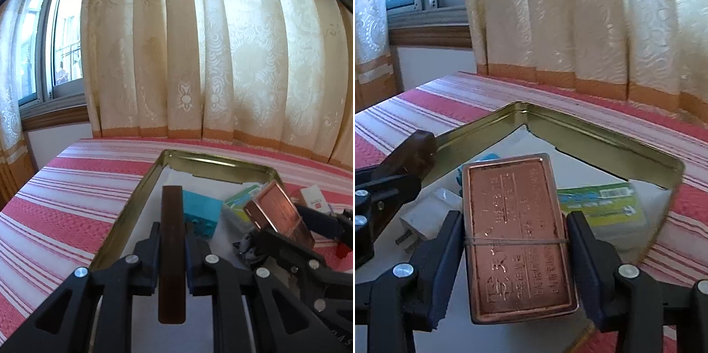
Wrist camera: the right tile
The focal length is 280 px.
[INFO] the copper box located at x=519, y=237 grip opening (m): 0.04
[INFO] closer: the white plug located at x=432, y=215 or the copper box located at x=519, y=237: copper box
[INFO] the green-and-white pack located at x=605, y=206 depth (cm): 19
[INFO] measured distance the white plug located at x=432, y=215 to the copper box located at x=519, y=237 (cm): 11
